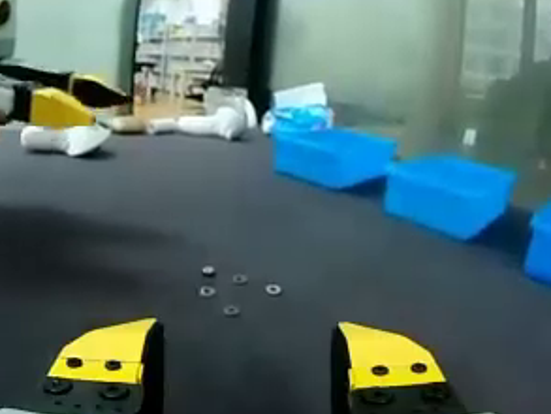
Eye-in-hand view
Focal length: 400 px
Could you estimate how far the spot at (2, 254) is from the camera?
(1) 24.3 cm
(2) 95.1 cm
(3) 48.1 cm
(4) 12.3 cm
1

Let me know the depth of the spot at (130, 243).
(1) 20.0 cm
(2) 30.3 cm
2

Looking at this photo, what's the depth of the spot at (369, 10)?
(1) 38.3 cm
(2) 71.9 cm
2

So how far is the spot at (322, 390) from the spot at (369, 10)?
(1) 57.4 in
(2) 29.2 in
2

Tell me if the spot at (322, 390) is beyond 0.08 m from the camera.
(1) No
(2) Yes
2

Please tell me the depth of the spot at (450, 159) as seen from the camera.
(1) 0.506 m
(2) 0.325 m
1

